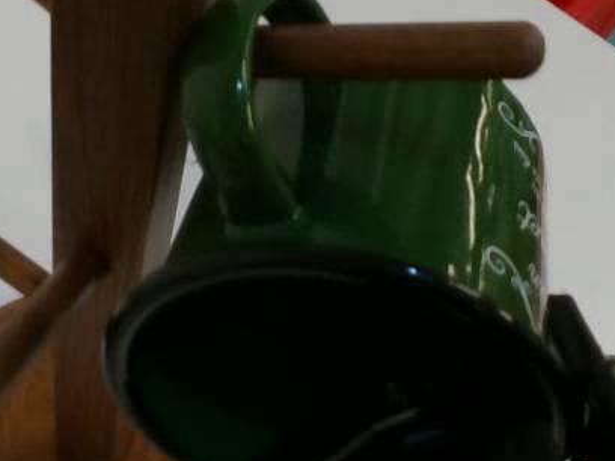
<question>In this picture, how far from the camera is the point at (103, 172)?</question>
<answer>19.0 centimeters.</answer>
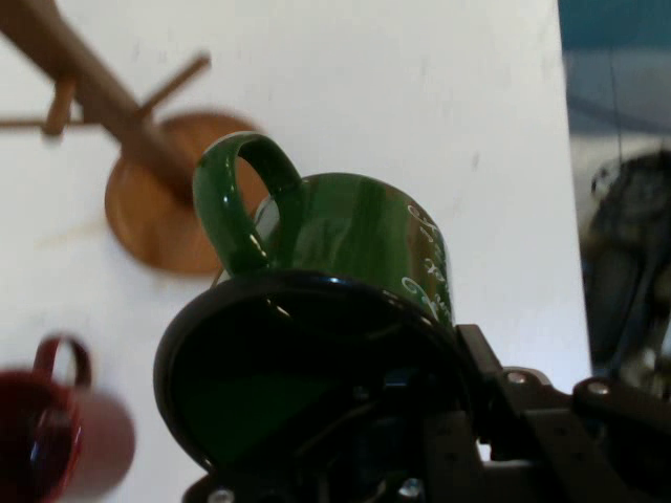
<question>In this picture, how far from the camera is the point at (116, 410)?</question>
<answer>46.9 centimeters.</answer>
